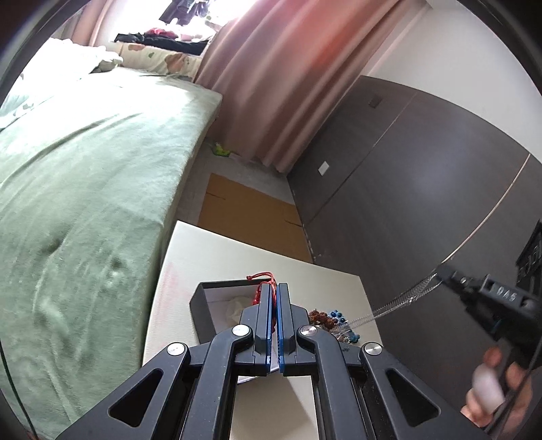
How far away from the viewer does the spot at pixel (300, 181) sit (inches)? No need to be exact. 63
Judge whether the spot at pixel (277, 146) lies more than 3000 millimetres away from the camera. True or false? false
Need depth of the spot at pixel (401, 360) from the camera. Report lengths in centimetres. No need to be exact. 56
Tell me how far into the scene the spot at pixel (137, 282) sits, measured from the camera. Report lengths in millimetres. 220
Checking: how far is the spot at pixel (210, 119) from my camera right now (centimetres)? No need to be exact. 82
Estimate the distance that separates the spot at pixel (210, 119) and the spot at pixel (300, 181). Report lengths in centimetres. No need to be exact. 94
